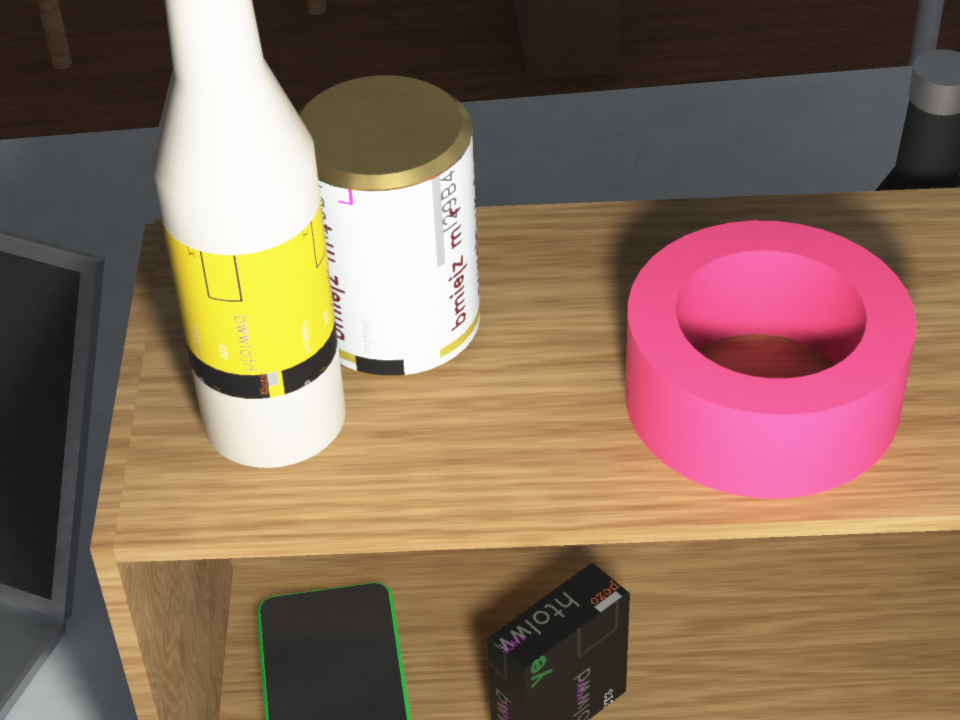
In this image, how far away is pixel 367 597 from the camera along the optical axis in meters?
1.01

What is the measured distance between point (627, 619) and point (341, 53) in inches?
70.97

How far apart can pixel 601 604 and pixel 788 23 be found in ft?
6.13

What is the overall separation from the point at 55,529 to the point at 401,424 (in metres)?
0.32

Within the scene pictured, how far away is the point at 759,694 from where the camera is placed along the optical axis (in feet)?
3.16

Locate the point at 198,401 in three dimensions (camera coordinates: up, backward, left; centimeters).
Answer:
(-1.7, -74.6, 11.6)

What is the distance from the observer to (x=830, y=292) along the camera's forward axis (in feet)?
2.48

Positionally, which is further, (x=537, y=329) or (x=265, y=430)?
(x=537, y=329)

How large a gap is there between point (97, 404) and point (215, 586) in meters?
0.22

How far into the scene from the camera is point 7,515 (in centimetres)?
100.6

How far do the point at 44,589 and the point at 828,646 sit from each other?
43.2 centimetres

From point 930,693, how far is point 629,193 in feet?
1.49

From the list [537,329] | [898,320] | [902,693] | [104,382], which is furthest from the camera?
[104,382]

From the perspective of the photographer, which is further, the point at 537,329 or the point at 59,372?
the point at 59,372

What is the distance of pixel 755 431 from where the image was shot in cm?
69.7

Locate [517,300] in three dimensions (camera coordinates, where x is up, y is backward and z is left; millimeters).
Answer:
(27, -811, -17)

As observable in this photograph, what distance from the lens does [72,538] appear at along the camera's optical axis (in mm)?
996

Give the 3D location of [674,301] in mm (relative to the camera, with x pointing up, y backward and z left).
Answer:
(24, -736, -79)

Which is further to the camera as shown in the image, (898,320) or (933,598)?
(933,598)

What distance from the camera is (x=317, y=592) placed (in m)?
1.01

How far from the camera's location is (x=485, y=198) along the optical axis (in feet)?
4.21

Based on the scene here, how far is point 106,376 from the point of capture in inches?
45.86

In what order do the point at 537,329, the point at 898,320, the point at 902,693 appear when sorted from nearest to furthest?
1. the point at 898,320
2. the point at 537,329
3. the point at 902,693
